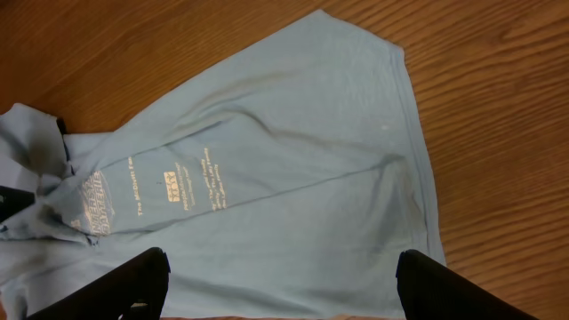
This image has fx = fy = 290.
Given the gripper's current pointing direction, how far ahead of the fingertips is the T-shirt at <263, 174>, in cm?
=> about 24.5 centimetres
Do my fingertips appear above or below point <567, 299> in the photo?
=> above
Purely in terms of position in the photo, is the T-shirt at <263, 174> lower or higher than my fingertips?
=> higher
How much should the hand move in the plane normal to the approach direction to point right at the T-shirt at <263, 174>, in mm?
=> left: 24 millimetres, down: 95 millimetres
